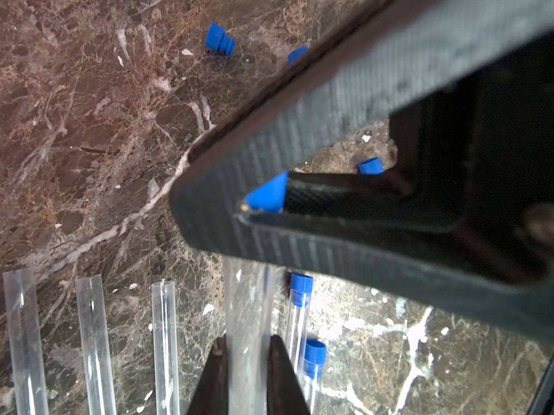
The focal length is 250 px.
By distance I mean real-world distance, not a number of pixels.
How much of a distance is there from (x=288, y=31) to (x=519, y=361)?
315 millimetres

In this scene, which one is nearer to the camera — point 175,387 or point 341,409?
point 175,387

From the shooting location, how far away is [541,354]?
24.4 cm

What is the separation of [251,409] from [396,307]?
0.586 feet

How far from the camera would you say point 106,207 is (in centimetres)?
16.4

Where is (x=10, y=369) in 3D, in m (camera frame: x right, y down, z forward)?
(-0.171, 0.098, 0.141)

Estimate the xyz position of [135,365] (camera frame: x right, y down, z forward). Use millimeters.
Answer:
(-96, 101, 161)

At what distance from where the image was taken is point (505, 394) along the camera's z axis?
23.3 centimetres

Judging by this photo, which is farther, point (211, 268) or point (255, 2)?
point (255, 2)

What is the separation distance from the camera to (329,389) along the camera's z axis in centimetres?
19.5

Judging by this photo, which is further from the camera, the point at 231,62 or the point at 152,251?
the point at 231,62

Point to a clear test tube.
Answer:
[246, 298]

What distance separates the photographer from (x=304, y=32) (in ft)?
0.70

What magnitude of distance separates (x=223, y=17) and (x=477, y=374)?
334 mm

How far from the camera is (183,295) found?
6.81 inches

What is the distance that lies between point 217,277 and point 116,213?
0.08m

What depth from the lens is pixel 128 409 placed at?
158mm

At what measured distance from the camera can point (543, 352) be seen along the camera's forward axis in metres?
0.24
